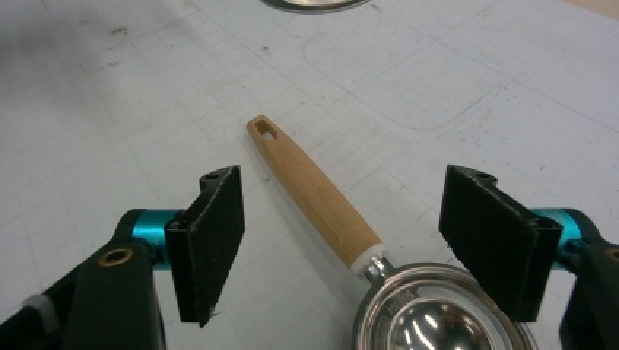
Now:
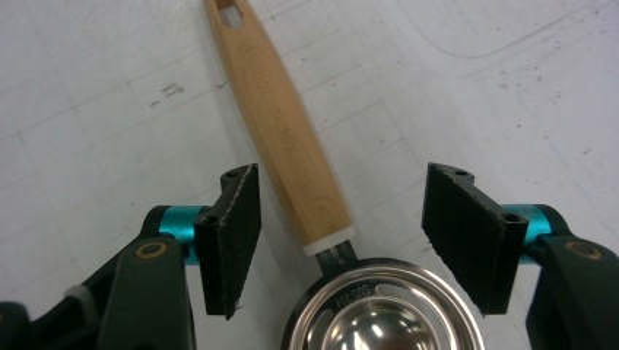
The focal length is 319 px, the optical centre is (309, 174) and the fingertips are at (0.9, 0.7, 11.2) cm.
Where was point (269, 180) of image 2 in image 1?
[314, 226]
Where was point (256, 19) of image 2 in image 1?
[285, 134]
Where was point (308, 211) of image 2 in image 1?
[348, 236]
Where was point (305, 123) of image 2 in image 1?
[332, 182]
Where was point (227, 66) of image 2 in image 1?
[270, 162]
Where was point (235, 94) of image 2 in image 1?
[279, 177]
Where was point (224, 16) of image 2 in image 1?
[264, 136]
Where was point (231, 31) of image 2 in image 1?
[271, 141]
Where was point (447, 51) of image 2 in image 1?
[416, 128]
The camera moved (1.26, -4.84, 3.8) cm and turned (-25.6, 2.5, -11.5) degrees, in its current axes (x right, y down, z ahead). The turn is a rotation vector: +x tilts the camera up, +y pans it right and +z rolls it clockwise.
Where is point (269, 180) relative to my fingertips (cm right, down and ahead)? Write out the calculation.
In image 1: (314, 226)
Lens distortion: small
Corrected for the turn = (314, 226) rotated by (25.6, -2.5, 11.5) degrees = (304, 80)
Disparity in y = 80 − 180 = -100 px
Pixels from centre = 80 − 174 = -94 px
Depth = (focal length × move down − pixels from centre × move ahead) ÷ disparity = (319 × (-4.84) − (-94) × 3.8) ÷ (-100) = (-1543.96 − (-357.2)) ÷ (-100) = -1186.76 ÷ (-100) = 11.9 cm
Right of the camera = (x − centre x) × depth ÷ focal length = (269 − 309) × 11.9 ÷ 319 = -1.5 cm
Down from the camera = (y − centre y) × depth ÷ focal length = (180 − 174) × 11.9 ÷ 319 = 0.2 cm
Offset = (right, down, depth) − fingertips = (-1.5, 0.2, 11.9) − (0.9, 0.7, 11.2) = (-2.4, -0.5, 0.7) cm
Would closing now pinch that exact spot? maybe
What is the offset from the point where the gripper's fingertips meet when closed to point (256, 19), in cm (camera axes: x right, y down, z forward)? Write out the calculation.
In image 1: (285, 134)
Lens distortion: small
Corrected for the turn = (285, 134) rotated by (25.6, -2.5, 11.5) degrees = (291, -37)
Disparity in y = -37 − 19 = -56 px
Pixels from centre = -37 − 174 = -211 px
Depth = (focal length × move down − pixels from centre × move ahead) ÷ disparity = (319 × (-4.84) − (-211) × 3.8) ÷ (-56) = (-1543.96 − (-801.8)) ÷ (-56) = -742.16 ÷ (-56) = 13.3 cm
Right of the camera = (x − centre x) × depth ÷ focal length = (256 − 309) × 13.3 ÷ 319 = -2.2 cm
Down from the camera = (y − centre y) × depth ÷ focal length = (19 − 174) × 13.3 ÷ 319 = -6.5 cm
Offset = (right, down, depth) − fingertips = (-2.2, -6.5, 13.3) − (0.9, 0.7, 11.2) = (-3.1, -7.2, 2.1) cm
Would closing now pinch that exact spot? no
